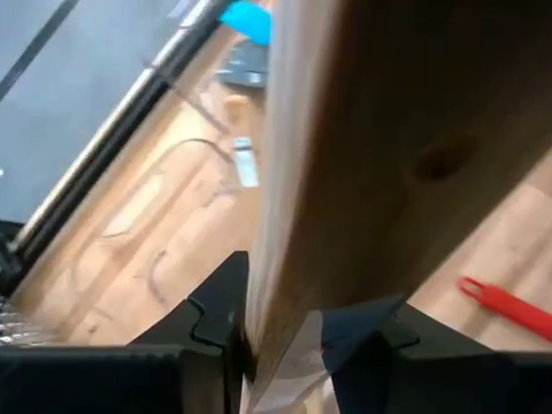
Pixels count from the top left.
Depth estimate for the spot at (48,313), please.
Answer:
about 40.1 cm
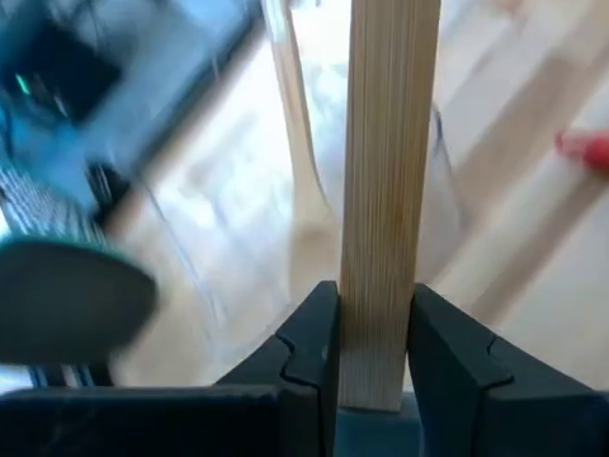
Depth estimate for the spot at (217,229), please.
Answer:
about 41.0 cm
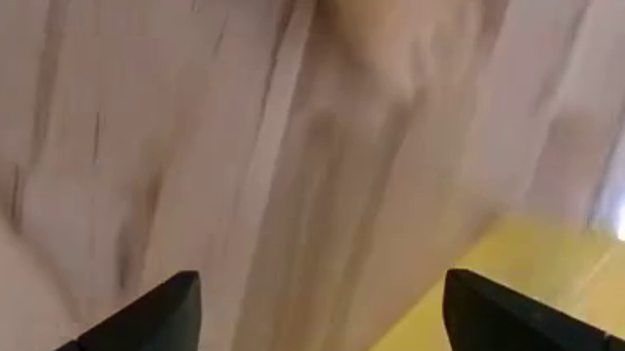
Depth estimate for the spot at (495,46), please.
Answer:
about 25.6 cm
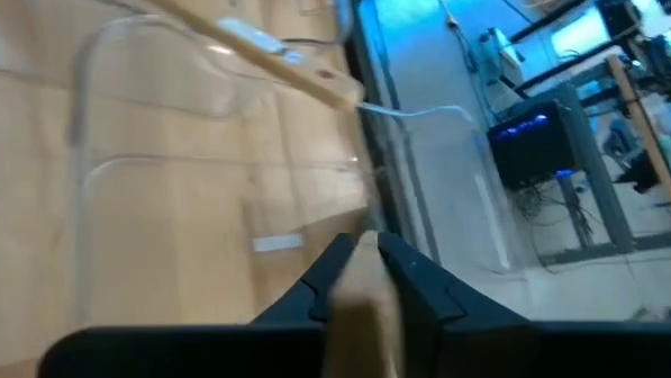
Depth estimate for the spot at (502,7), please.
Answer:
about 355.6 cm
